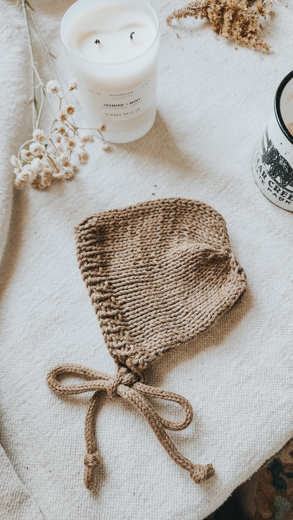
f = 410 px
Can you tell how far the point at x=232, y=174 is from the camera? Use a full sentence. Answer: The estimated depth of the point at x=232, y=174 from the camera is 404 millimetres.
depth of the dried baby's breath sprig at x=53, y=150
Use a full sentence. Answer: Measured from the camera, the dried baby's breath sprig at x=53, y=150 is 402 millimetres away.
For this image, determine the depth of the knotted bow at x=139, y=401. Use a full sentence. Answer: The scene depth at the knotted bow at x=139, y=401 is 333 millimetres.
